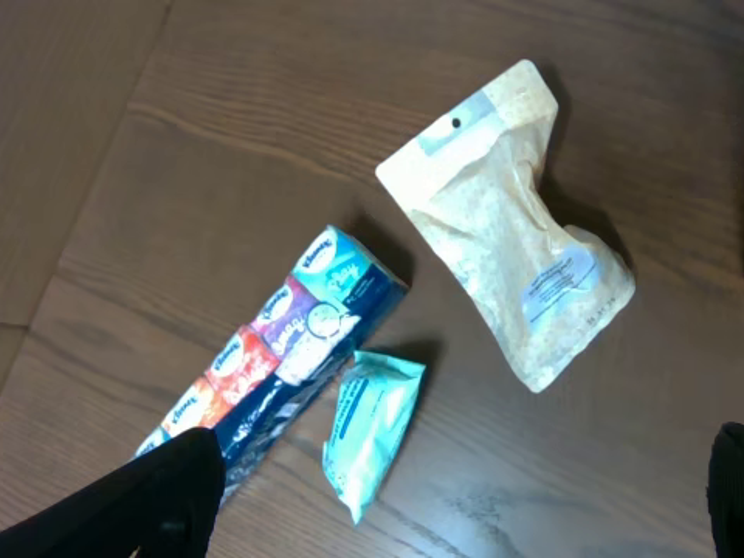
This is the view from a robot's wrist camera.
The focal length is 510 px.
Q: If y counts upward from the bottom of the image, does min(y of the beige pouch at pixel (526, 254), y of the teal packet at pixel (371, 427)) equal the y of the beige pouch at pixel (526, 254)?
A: no
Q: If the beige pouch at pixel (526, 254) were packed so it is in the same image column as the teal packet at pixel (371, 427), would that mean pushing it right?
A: no
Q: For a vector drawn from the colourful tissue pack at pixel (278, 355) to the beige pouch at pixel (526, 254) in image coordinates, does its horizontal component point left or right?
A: right
